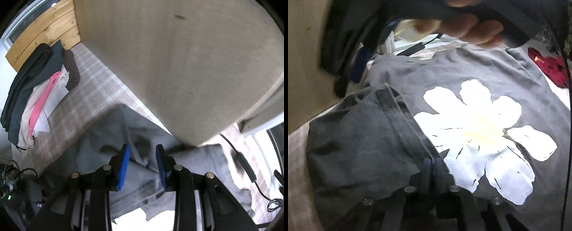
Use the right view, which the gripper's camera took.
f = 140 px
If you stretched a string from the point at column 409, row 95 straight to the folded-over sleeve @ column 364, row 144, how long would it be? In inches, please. 4.1 in.
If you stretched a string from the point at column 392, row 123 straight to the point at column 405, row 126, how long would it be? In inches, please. 0.7 in.
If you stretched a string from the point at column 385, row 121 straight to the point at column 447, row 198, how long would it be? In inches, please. 4.7 in.
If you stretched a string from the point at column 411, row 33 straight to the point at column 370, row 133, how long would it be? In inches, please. 4.7 in.
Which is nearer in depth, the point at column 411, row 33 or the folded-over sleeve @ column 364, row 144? The point at column 411, row 33.
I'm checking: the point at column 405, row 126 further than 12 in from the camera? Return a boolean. False
